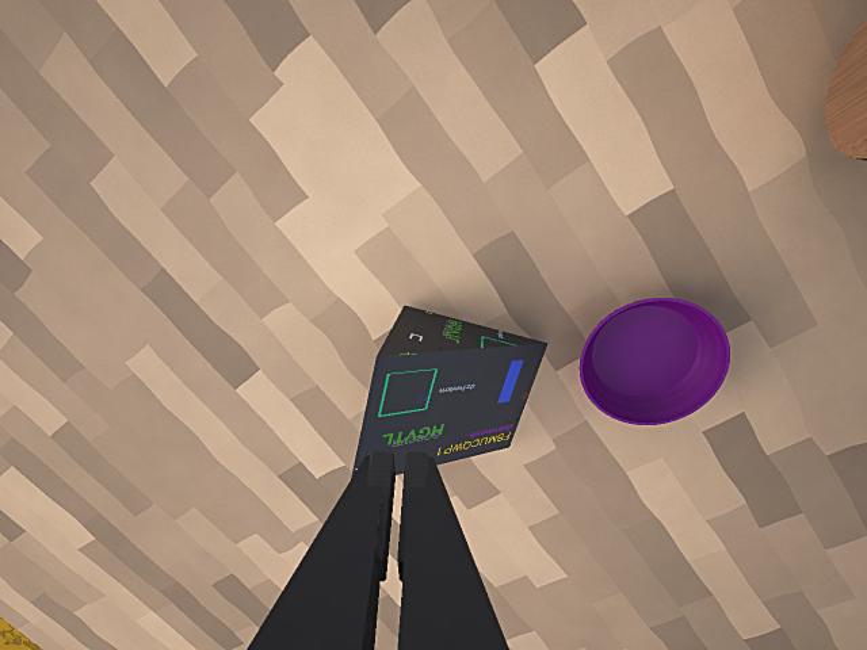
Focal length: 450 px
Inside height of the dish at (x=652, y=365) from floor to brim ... 1.1cm
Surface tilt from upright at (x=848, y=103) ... 0°
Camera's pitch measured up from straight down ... 23°
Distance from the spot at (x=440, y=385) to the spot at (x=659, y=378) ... 9.2cm
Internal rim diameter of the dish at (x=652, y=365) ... 5.2cm
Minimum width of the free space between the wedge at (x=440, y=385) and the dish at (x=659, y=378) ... 1.6cm
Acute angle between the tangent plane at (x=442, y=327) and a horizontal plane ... 90°
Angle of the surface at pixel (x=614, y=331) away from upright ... 89°
